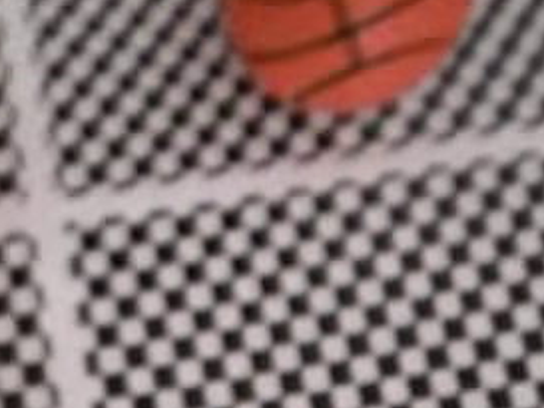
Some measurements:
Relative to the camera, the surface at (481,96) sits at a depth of 8.2 in.
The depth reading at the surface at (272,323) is 7.1 in.
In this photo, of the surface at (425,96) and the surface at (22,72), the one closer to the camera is the surface at (22,72).
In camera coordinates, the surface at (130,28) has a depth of 7.6 in.
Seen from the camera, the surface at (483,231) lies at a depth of 7.8 in.
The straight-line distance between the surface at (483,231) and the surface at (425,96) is 1.6 in.
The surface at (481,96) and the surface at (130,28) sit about 3.9 in from each other.
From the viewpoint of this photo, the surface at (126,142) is 7.1 in away.
